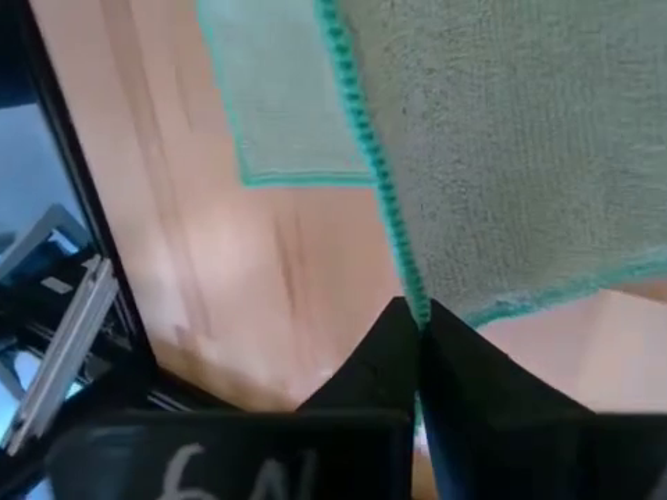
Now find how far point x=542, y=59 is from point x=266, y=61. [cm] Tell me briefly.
About 11.5 centimetres.
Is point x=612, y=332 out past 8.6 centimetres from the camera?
Yes
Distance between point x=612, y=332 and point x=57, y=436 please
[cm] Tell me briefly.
Around 39.0 centimetres.
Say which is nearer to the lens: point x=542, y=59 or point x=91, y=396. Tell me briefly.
The nearer one is point x=542, y=59.
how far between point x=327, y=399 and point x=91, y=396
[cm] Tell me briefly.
About 39.3 centimetres apart.
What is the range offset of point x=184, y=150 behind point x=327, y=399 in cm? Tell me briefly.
Around 19.6 centimetres, I think.
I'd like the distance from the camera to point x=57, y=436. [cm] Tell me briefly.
The depth is 36.3 centimetres.
